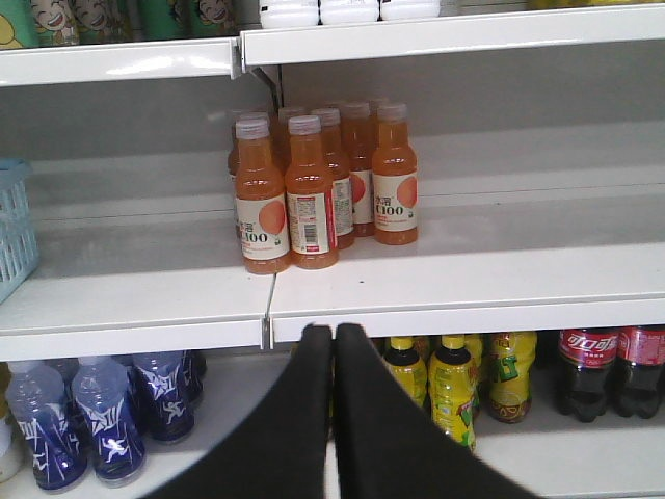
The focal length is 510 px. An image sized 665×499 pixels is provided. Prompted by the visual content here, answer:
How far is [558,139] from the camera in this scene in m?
0.85

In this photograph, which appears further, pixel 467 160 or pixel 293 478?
pixel 467 160

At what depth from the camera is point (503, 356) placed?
765mm

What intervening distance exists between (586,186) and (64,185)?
887 mm

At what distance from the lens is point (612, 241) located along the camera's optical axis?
0.71 m

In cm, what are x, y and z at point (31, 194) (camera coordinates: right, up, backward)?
(-51.0, 6.8, -88.4)

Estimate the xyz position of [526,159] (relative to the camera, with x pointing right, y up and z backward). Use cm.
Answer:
(33.0, 12.7, -86.7)

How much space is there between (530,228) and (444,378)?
26.4 cm

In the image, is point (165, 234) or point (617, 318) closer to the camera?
point (617, 318)

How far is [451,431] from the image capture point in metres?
0.71

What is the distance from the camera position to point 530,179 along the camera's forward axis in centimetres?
87.8

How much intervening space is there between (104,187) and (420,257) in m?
0.55

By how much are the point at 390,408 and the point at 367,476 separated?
0.064 ft

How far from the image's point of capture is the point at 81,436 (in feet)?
2.49

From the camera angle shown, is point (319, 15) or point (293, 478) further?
point (319, 15)

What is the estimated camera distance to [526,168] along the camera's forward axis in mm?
872

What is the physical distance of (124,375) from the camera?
721mm
